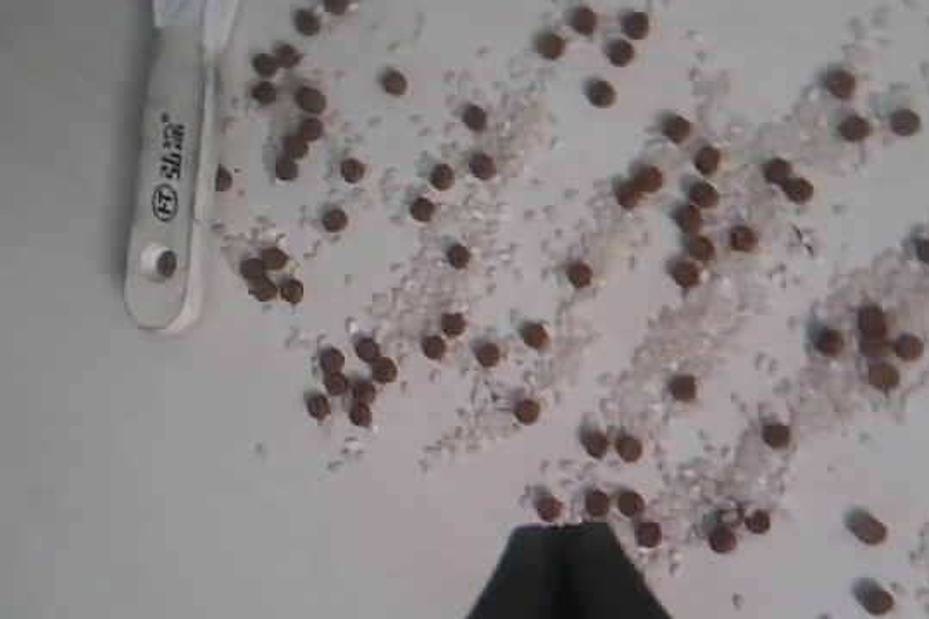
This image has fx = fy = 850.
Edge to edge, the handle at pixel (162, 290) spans 24 mm.
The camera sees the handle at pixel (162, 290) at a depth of 281 mm.
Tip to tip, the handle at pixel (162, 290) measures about 101 mm.
